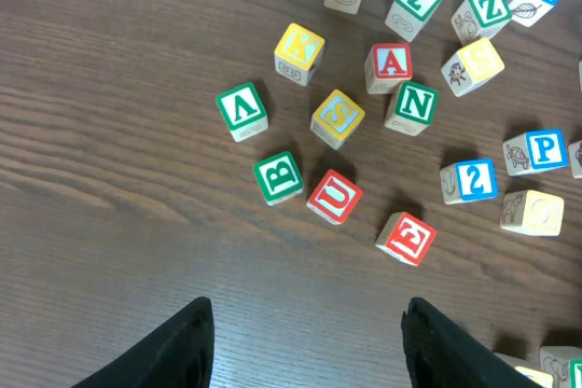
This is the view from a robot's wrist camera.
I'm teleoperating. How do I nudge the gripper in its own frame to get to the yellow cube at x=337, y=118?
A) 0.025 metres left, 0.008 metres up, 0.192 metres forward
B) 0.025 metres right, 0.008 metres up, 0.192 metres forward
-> B
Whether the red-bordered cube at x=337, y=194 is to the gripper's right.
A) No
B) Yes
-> B
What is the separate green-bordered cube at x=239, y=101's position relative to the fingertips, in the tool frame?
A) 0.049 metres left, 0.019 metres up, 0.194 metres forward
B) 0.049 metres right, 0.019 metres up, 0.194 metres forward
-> A
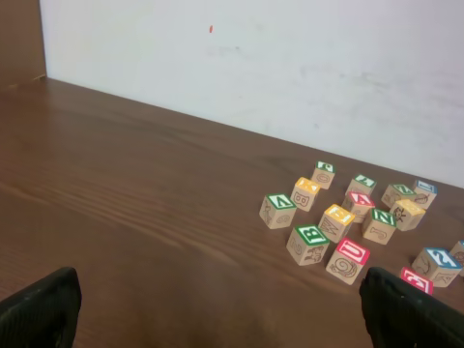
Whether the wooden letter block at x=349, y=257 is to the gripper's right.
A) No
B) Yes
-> B
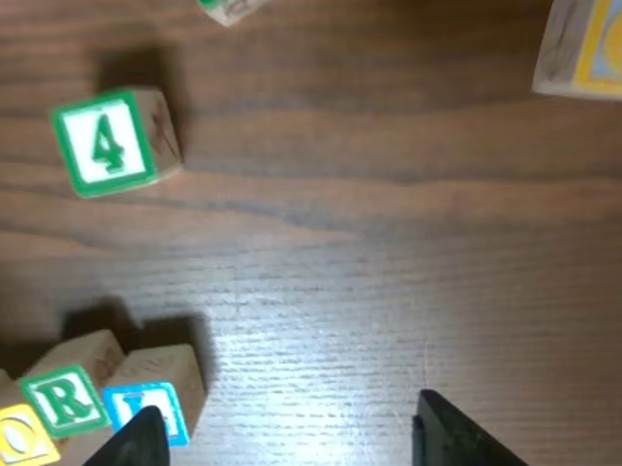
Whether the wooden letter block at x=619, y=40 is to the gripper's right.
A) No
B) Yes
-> B
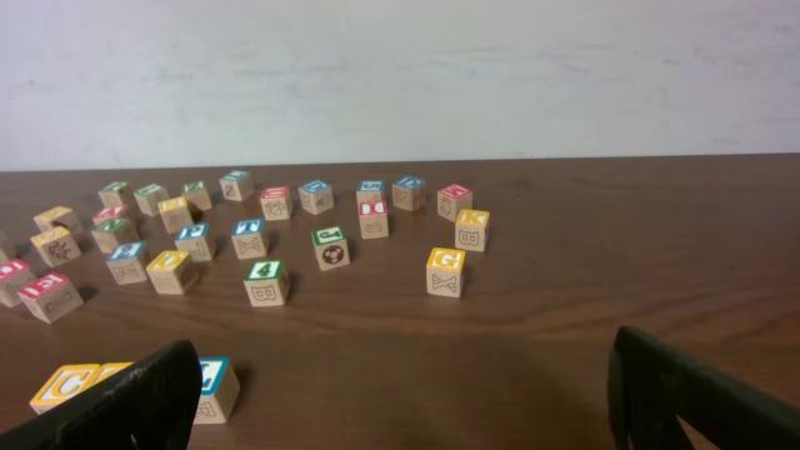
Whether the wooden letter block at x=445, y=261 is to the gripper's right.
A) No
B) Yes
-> B
